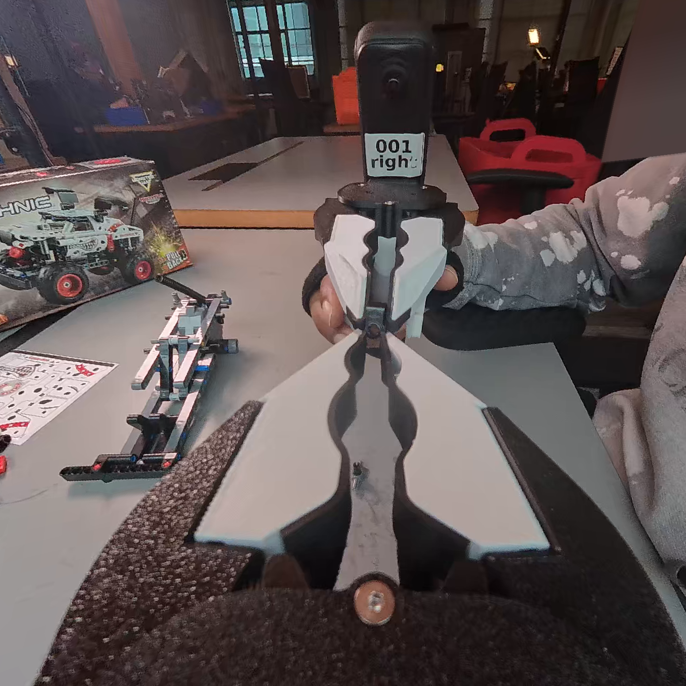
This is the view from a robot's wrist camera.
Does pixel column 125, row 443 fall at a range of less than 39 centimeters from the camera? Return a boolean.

true

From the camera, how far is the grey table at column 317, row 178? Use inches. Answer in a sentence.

The distance between the lens and the grey table at column 317, row 178 is 37 inches.

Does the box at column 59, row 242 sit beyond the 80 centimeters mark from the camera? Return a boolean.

false

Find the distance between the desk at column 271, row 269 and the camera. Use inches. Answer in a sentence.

From the lens, the desk at column 271, row 269 is about 22 inches away.

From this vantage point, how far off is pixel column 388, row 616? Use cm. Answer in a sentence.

In camera coordinates, pixel column 388, row 616 has a depth of 5 centimeters.

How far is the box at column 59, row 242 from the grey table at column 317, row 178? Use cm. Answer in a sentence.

Measured in 3D, the distance from the box at column 59, row 242 to the grey table at column 317, row 178 is 62 centimeters.

